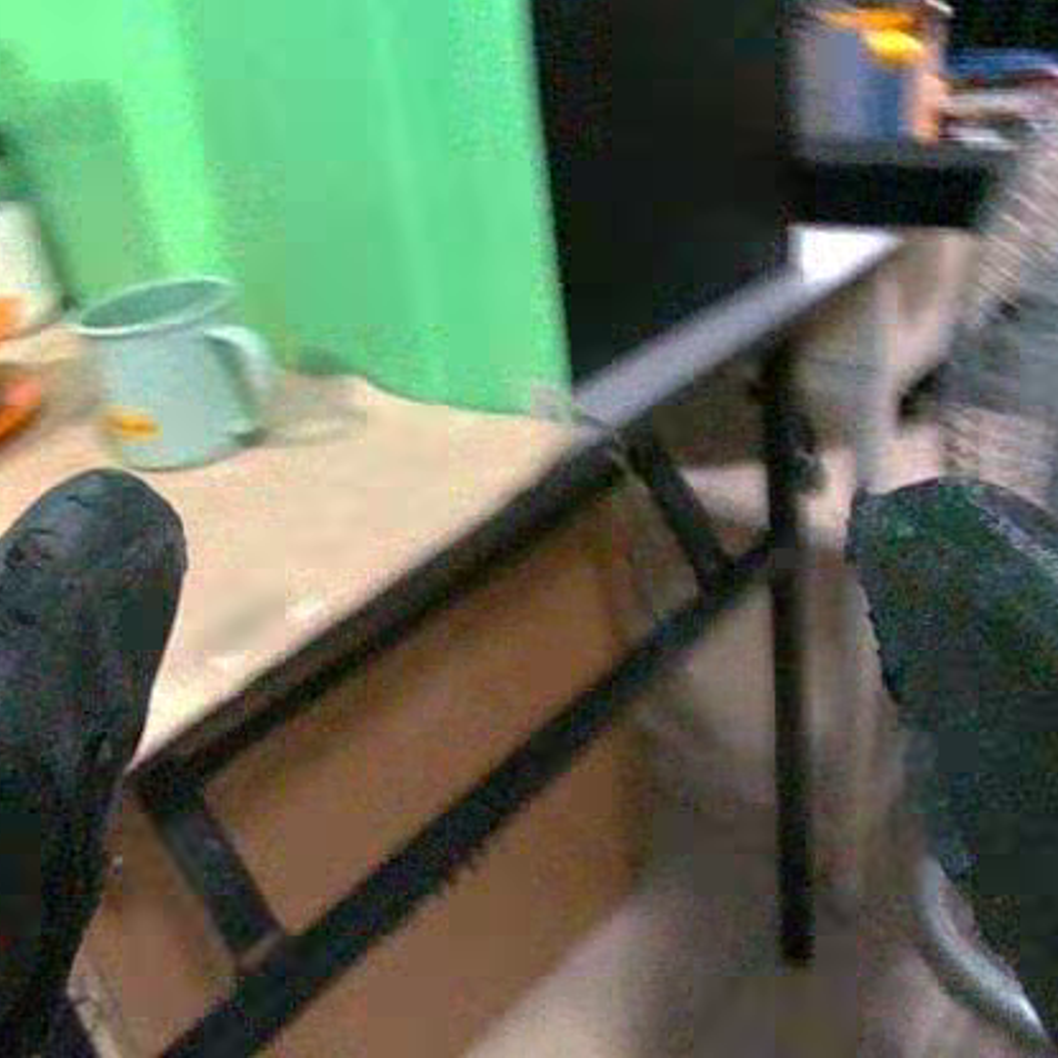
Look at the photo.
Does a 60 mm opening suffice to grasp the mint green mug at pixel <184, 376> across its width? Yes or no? no
